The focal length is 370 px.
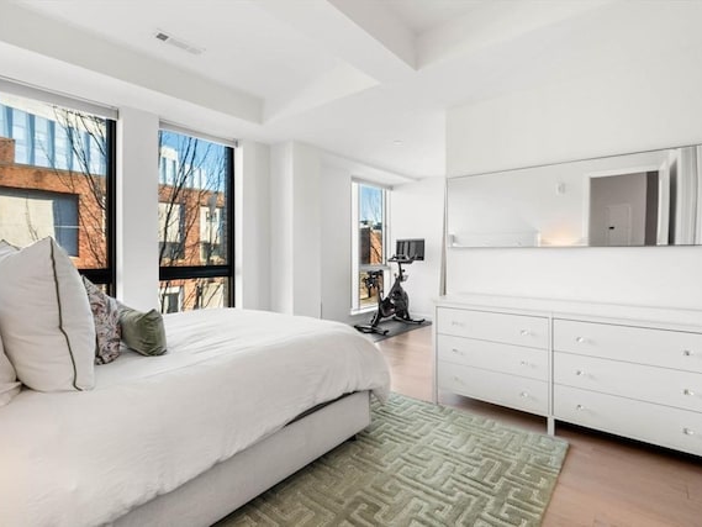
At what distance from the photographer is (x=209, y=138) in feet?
12.9

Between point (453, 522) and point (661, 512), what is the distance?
3.02ft

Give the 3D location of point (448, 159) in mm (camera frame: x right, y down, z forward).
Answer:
(835, -884, 3158)

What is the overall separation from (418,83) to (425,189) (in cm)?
360

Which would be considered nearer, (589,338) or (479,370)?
(589,338)

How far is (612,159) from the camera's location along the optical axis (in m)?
2.38

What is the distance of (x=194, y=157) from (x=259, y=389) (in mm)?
3086

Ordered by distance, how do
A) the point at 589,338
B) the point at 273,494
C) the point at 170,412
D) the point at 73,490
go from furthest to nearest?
the point at 589,338, the point at 273,494, the point at 170,412, the point at 73,490

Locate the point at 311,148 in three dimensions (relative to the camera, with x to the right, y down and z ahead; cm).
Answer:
(-46, -135, 440)

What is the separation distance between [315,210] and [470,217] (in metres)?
2.01

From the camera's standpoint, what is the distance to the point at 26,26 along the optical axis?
2.30 m

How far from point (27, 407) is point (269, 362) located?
806mm

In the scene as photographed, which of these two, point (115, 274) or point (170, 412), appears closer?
point (170, 412)

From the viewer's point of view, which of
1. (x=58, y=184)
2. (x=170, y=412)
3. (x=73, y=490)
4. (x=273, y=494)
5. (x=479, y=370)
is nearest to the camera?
(x=73, y=490)

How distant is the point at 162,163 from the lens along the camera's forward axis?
3.63m

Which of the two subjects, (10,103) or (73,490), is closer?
(73,490)

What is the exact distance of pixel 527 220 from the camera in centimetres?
276

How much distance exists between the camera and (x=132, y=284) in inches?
128

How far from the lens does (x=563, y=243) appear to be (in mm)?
2590

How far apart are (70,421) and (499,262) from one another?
2726 mm

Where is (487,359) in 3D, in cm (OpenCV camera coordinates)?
(93, 65, 249)

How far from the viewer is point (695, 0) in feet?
5.76

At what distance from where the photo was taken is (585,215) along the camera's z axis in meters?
2.50
